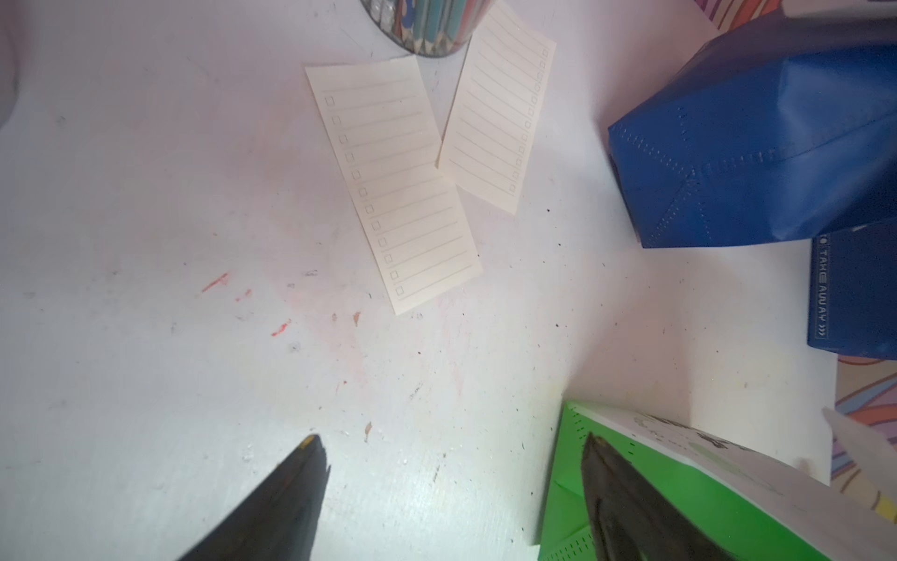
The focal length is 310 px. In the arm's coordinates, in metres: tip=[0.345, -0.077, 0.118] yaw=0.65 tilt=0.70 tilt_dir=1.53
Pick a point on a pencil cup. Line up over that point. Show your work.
Pencil cup: at (427, 25)
Where the gripper would land: (368, 374)
Offset right in the picture ≈ 0.025 m
Offset up in the picture ≈ 0.190 m
Picture right, in the arm's axes = (cos(yaw), sin(yaw)) = (cos(0.65), sin(0.65)) = (0.796, 0.605)
Picture up, in the arm's axes = (-sin(yaw), cos(yaw)) = (-0.605, 0.796)
Move = offset right × picture right + offset up × picture up = 0.025 × (0.796, 0.605) + 0.190 × (-0.605, 0.796) = (-0.095, 0.166) m
New position = tip + move = (0.345, -0.077) + (-0.095, 0.166) = (0.250, 0.089) m
Distance to move = √((-0.095)² + 0.166²) = 0.191 m
Lined up before moving (within 0.02 m)? 0.191 ≥ 0.02, so no
